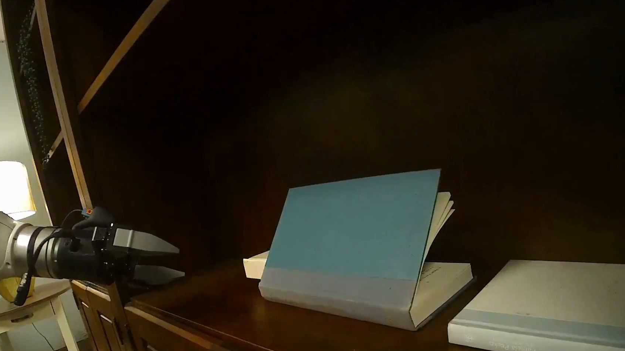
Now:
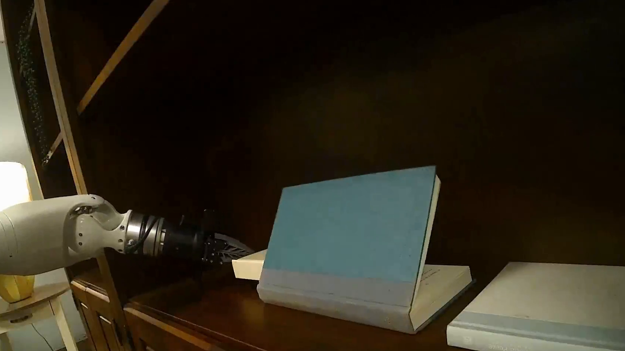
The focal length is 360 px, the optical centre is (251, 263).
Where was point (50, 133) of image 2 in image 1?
[51, 133]
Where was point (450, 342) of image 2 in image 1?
[452, 339]
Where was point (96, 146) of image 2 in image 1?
[97, 145]
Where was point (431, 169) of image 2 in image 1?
[436, 172]
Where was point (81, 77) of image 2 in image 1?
[82, 77]
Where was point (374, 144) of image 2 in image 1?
[374, 143]
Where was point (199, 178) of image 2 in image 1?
[199, 177]
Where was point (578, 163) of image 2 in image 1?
[579, 162]
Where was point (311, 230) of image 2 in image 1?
[312, 228]
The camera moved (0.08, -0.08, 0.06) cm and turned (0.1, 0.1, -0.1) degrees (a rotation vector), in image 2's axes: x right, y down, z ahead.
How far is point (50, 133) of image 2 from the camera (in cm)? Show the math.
In image 1: (51, 133)
Lens distortion: too large to triangulate
Depth: about 115.4 cm
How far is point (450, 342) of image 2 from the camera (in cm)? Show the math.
In image 1: (452, 339)
Lens distortion: too large to triangulate
Depth: about 31.2 cm
